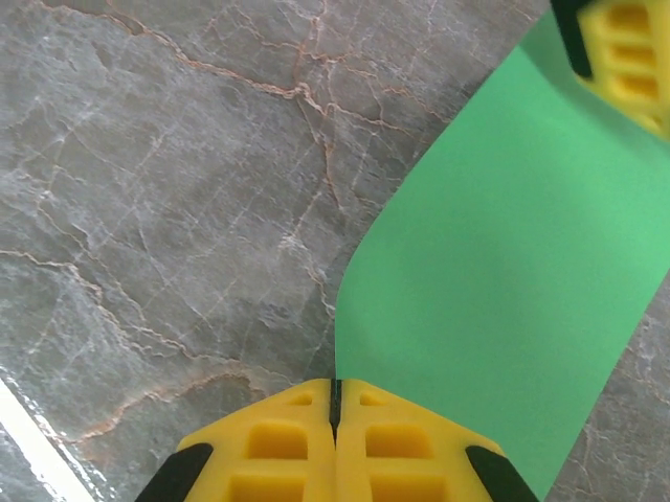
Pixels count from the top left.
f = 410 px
Along the camera's viewing axis, the surface at [244, 87] is 137 mm out.
The z-distance from the camera to the surface at [267, 409] is 75 mm.
distance from the surface at [431, 206] to the surface at [424, 313] is roughly 36 mm
